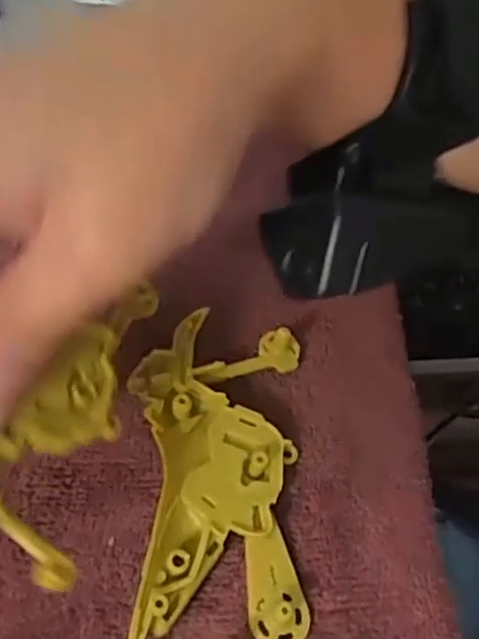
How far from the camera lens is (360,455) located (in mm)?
211

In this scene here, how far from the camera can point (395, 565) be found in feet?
0.634

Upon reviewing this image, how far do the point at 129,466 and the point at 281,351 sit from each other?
6.3 centimetres

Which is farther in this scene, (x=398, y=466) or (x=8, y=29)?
(x=8, y=29)

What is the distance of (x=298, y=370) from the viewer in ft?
0.752

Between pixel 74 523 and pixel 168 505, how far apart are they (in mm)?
30

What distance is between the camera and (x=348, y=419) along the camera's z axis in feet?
0.716

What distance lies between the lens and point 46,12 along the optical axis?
0.360 m

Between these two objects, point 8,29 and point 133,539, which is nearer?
point 133,539

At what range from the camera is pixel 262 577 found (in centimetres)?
18.9

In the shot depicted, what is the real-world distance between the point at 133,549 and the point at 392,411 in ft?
0.305

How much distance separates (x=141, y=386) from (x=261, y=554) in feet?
0.205

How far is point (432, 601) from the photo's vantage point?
0.182 m

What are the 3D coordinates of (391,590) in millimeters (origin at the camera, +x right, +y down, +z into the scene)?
(42, 76, 190)

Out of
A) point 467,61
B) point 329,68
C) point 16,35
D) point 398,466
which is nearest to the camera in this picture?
point 329,68

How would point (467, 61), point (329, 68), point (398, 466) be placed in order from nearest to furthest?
1. point (329, 68)
2. point (467, 61)
3. point (398, 466)

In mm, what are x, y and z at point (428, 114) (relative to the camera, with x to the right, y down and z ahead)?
(51, -56, 181)

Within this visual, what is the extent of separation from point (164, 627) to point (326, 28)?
0.157 meters

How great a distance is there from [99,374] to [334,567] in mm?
87

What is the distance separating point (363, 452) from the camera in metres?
0.212

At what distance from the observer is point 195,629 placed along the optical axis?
0.606ft

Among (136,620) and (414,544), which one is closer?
(136,620)

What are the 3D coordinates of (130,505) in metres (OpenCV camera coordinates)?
(-0.033, 0.057, 0.203)
